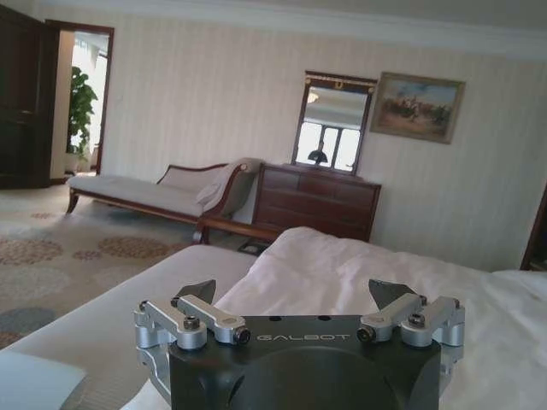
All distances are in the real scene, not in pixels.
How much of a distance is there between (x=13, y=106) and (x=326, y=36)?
3465 millimetres

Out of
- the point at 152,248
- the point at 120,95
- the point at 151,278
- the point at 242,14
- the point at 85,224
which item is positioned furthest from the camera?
the point at 120,95

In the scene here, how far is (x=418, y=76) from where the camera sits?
3.28m

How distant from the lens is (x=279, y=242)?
1398 mm

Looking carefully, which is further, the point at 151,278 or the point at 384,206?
the point at 384,206

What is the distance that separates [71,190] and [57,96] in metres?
1.63

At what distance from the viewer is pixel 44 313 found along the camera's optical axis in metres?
1.67

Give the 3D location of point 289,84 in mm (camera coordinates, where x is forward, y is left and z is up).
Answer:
(3519, -147, 1316)

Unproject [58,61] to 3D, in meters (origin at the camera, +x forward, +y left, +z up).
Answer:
(4.034, 2.620, 1.790)

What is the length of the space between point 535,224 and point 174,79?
13.040 ft

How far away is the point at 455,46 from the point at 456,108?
58.5cm

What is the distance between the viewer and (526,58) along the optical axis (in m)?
3.10

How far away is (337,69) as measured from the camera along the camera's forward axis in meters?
3.42

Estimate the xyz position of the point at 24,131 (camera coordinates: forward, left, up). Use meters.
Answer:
(3.864, 2.905, 0.902)

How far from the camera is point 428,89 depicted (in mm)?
3283

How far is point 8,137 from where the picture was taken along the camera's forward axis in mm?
3712

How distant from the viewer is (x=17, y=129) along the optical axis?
3.78 meters

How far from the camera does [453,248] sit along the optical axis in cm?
342.1

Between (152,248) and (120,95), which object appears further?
(120,95)

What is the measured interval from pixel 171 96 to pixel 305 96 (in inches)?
59.52

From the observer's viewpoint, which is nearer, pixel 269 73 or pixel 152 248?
pixel 152 248

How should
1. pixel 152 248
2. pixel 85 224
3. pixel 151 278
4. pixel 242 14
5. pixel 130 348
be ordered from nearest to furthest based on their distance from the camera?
1. pixel 130 348
2. pixel 151 278
3. pixel 152 248
4. pixel 85 224
5. pixel 242 14

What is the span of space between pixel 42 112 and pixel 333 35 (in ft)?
11.40
